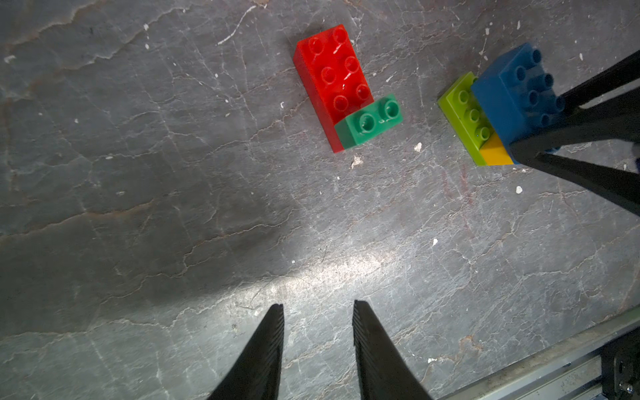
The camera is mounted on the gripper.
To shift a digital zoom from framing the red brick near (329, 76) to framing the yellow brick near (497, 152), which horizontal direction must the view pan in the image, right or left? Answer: right
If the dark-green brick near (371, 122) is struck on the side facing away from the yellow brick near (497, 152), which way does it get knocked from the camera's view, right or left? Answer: right
